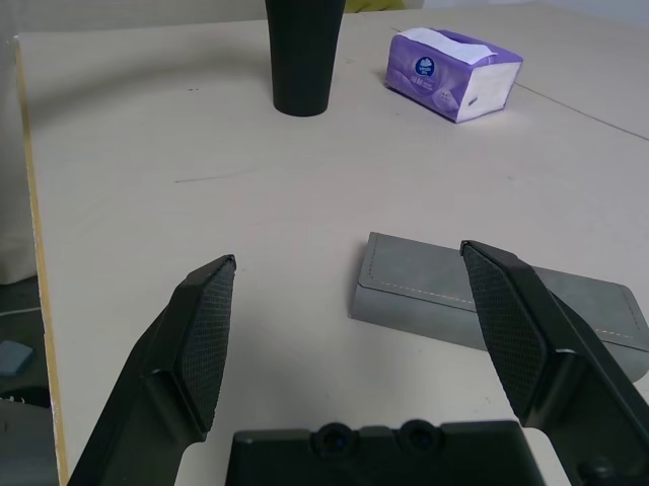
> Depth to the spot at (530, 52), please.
676mm.
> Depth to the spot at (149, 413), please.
78mm.
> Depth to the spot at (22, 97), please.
420mm.
